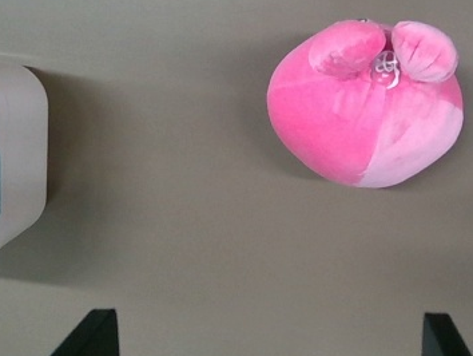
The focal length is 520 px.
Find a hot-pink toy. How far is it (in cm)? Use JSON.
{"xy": [365, 98], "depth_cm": 41.9}
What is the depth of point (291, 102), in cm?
46.5
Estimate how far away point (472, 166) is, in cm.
57.1
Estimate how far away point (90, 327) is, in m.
0.135
